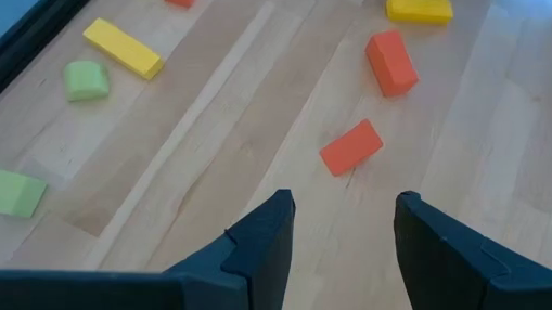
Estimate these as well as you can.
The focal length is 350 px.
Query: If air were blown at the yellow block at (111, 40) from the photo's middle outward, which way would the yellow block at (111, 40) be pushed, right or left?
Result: left
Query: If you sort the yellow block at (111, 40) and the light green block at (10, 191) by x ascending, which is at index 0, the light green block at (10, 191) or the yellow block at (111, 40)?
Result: the light green block
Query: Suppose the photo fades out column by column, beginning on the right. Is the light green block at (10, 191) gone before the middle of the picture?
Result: no
